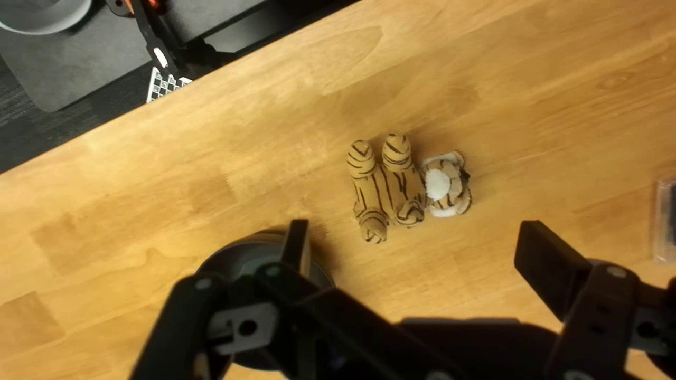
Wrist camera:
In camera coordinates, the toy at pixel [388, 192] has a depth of 42.4 cm.
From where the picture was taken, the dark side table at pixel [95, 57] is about 43.3 cm away.
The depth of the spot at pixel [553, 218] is 45.3 cm.
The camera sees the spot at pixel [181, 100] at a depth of 44.0 cm.
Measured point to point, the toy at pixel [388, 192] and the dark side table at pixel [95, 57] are 36.0 cm apart.
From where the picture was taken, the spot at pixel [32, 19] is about 39.9 cm away.
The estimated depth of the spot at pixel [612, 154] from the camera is 42.7 cm.
